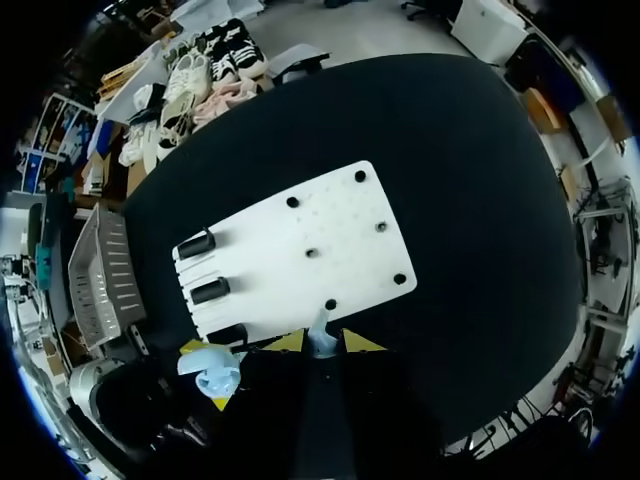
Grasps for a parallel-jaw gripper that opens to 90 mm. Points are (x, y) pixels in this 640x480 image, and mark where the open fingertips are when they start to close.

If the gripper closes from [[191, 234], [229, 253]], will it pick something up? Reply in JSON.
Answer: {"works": false, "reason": "slips"}

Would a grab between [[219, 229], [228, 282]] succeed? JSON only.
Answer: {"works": false, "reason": "slips"}

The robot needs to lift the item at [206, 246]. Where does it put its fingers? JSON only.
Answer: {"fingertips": [[198, 231], [206, 262]]}

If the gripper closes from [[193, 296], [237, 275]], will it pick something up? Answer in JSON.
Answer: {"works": true}

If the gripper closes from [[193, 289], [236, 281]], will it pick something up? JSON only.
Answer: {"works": true}

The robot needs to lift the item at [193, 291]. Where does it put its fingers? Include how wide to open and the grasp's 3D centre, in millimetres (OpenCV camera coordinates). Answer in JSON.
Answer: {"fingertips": [[208, 274], [220, 306]], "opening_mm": 43, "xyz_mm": [-140, 50, 239]}

